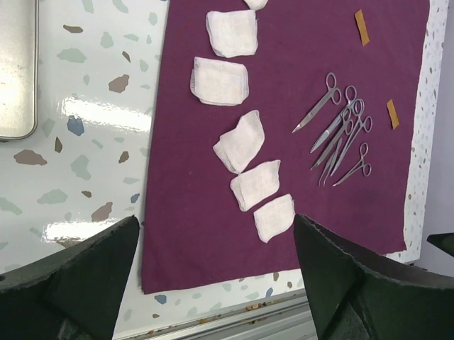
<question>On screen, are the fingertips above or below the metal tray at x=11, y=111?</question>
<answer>below</answer>
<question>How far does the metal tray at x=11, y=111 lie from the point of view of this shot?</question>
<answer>around 8.1 inches</answer>
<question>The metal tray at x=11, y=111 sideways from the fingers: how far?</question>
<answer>6.2 inches left</answer>
